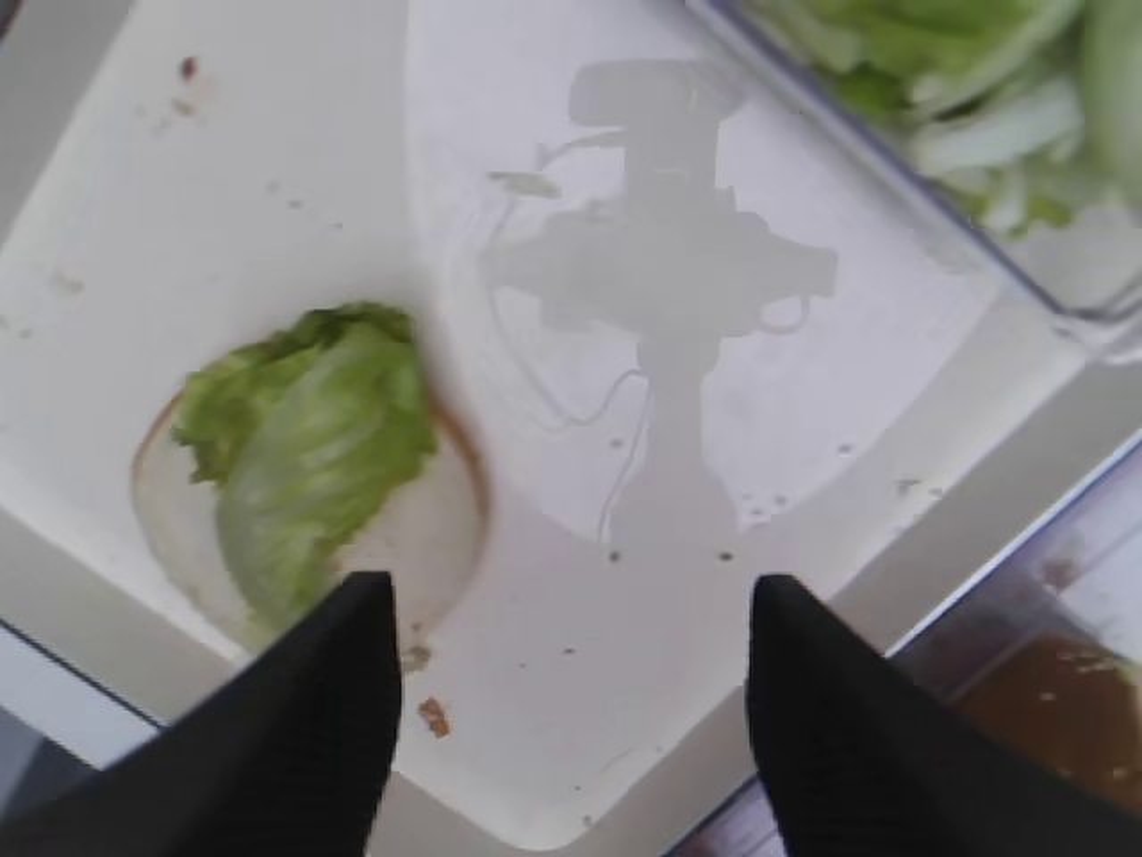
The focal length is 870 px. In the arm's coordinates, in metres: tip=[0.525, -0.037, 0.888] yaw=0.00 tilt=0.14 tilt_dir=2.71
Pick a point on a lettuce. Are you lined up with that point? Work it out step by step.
Lettuce: at (307, 424)
Spot straight below the gripper: (626, 392)
Error right in the image ≈ -0.070 m
Error up in the image ≈ 0.000 m
Image right, in the arm's axes = (cos(yaw), sin(yaw)) = (cos(0.00), sin(0.00)) = (1.000, 0.000)
Image up, in the arm's axes = (-sin(yaw), cos(yaw)) = (0.000, 1.000)
Move = error right * image right + error up * image up = -0.070 * (1.000, 0.000) + 0.000 * (0.000, 1.000) = (-0.070, 0.000) m
Target = tip + move = (0.525, -0.037) + (-0.070, 0.000) = (0.455, -0.037) m
Length of the move = sqrt((-0.070)^2 + 0.000^2) = 0.070 m
Lined up (within 0.02 m)? 0.070 >= 0.02, so no
